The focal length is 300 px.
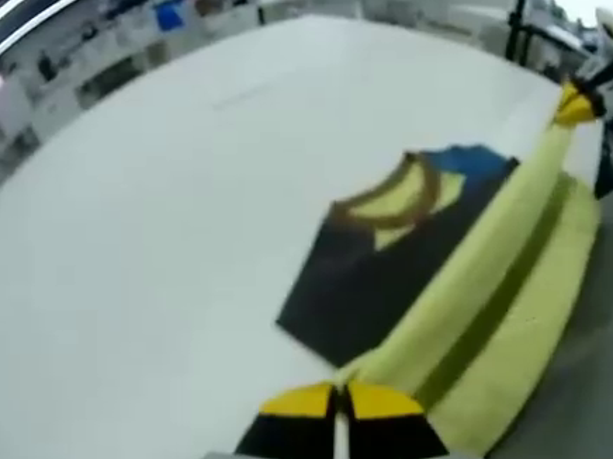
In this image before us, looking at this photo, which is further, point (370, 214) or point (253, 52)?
point (253, 52)

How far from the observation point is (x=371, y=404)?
0.278ft

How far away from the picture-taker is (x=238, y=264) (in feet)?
0.877

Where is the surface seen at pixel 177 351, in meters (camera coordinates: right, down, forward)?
(-0.110, 0.098, 0.218)

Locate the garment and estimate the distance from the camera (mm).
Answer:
[509, 288], 193 mm

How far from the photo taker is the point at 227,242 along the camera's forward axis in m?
0.286

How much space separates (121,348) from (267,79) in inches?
21.24

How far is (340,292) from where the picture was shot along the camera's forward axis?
0.233 meters

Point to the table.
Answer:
(130, 211)

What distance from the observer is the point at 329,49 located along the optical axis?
26.11 inches

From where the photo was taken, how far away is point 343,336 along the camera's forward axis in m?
0.209

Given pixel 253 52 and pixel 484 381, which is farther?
pixel 253 52

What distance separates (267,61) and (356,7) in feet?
6.826

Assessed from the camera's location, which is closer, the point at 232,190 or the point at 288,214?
the point at 288,214

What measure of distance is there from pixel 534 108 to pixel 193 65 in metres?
0.877

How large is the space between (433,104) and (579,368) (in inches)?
16.72

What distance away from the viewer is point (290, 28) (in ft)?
2.970

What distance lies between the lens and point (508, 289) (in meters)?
0.193

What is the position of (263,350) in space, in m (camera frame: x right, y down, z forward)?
(-0.034, 0.090, 0.212)
